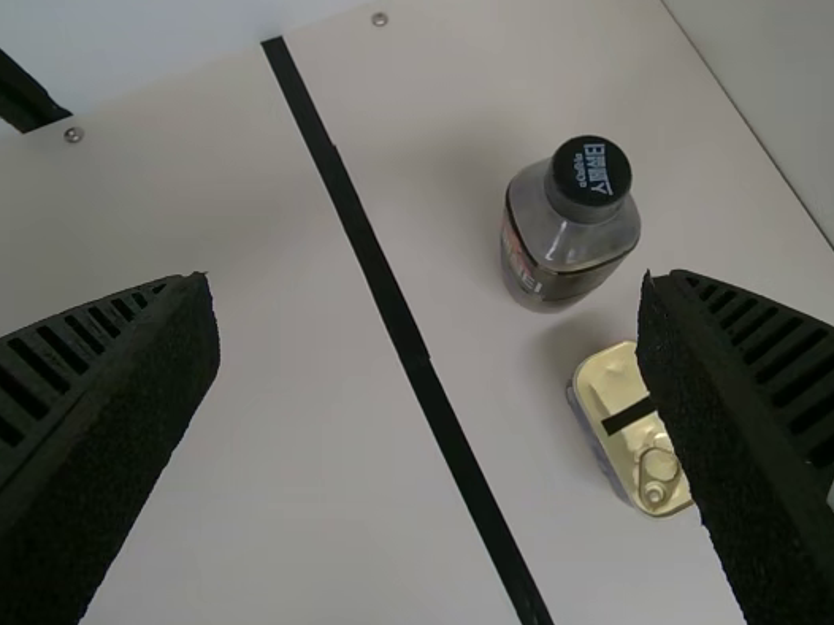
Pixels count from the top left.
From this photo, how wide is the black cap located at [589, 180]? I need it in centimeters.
It measures about 3.8 cm.
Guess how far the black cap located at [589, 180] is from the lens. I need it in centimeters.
I'd estimate 29.1 cm.
